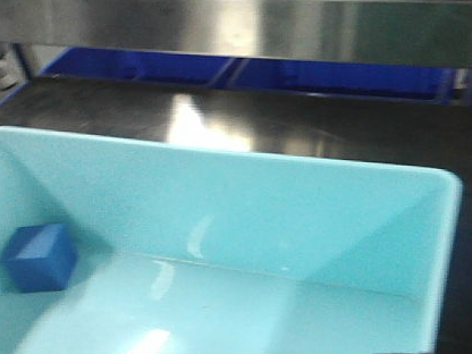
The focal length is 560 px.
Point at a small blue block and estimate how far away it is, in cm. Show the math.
Pixel: (40, 254)
Opposite edges: (35, 226), (41, 290)
Apparent span = sqrt((41 - 35)^2 + (290 - 226)^2) = 64 px
Actual span ≈ 4.7 cm
Distance = focal length * actual span / apparent span = 560 * 4.7 / 64 = 41.1 cm
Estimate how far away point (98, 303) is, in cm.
40.1
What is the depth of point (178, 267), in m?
0.418
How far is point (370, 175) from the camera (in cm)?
32.5
